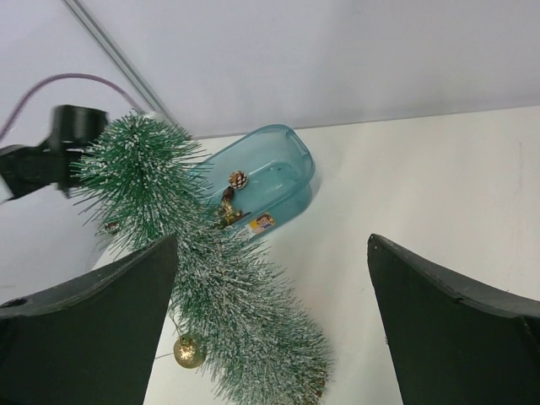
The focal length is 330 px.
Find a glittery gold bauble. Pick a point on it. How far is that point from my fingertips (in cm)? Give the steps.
Where the fingertips would meet: pixel (271, 242), depth ≈ 14.9 cm
Glittery gold bauble: pixel (190, 356), depth ≈ 35.5 cm
Forward = object depth - fingertip depth = 35.5 - 14.9 = 20.6 cm
Right of the fingertips ≈ -8.9 cm
Down from the fingertips ≈ 14.8 cm
Total distance = √(forward² + right² + down²) = √(20.6² + (-8.9)² + 14.8²) = 26.9 cm
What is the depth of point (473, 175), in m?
0.528
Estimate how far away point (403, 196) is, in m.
0.563
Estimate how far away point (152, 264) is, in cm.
11.8
